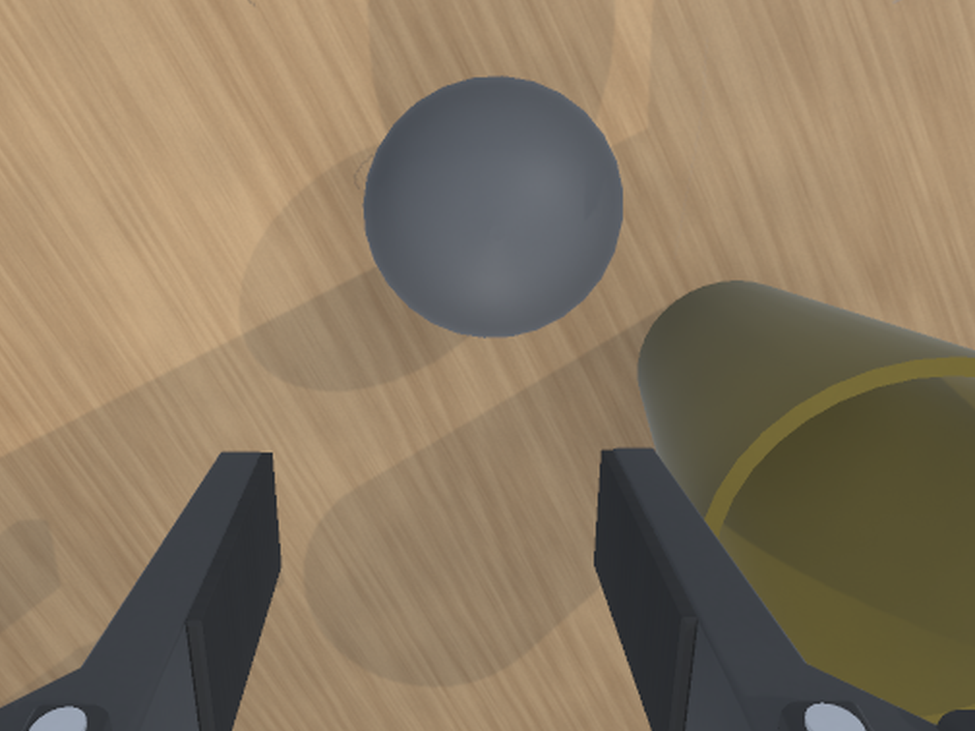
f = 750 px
In which lateral direction, left or right, does the ball sit relative to the gripper? Use a full sentence. -> The lateral correction needed for the ball is to the right.
In which lateral direction, left or right, does the cup sit relative to the gripper? Use a full sentence. -> The lateral correction needed for the cup is to the right.
In which lateral direction, left or right, does the point at (113, 596) sit relative to the gripper? Use a full sentence. -> The lateral correction needed for the point at (113, 596) is to the left.
In which lateral direction, left or right, does the point at (703, 147) sit relative to the gripper? Use a full sentence. -> The lateral correction needed for the point at (703, 147) is to the right.
